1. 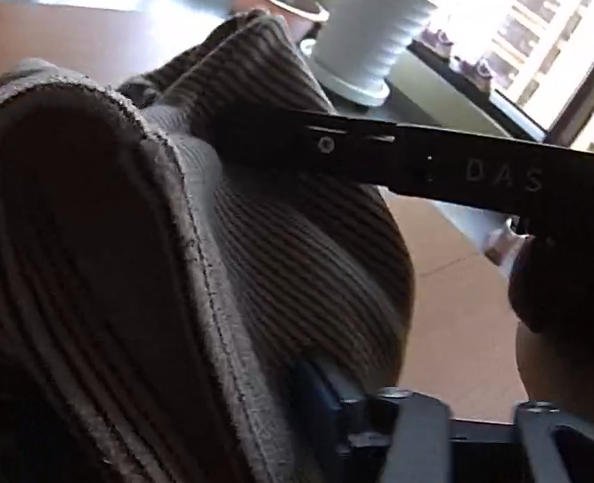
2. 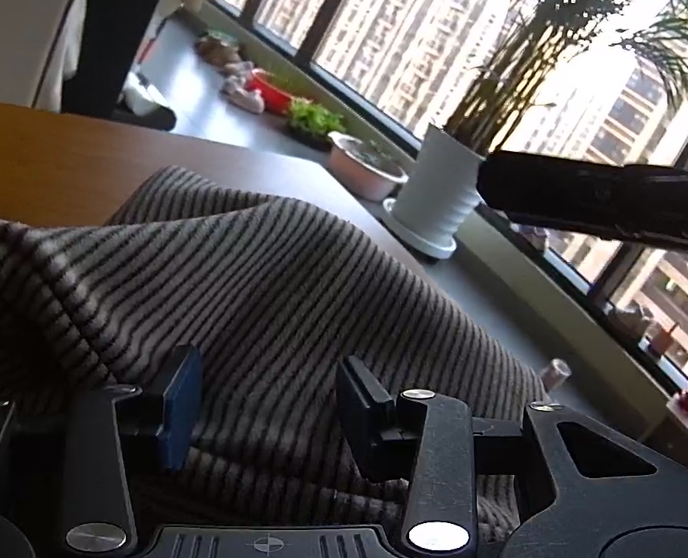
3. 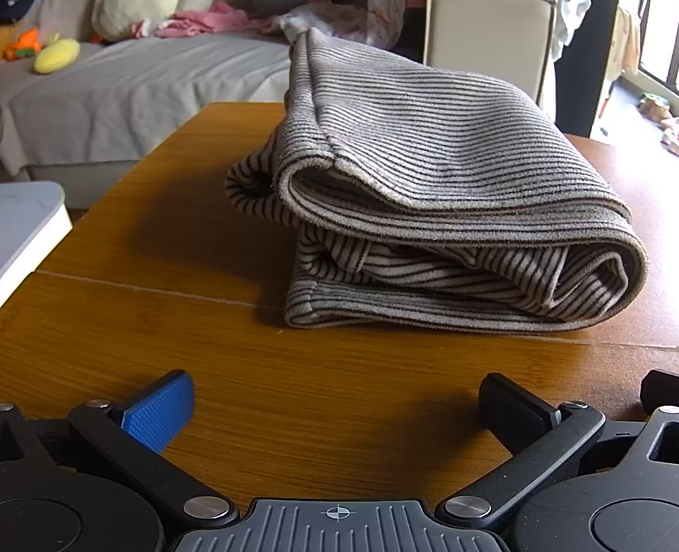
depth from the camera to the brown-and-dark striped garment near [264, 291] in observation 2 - 17 cm
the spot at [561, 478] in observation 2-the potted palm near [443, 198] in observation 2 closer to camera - the spot at [561, 478] in observation 2
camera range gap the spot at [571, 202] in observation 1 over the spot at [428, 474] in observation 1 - 8 cm
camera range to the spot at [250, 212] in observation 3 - 17 cm
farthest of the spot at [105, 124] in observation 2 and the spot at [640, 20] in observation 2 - the spot at [640, 20] in observation 2
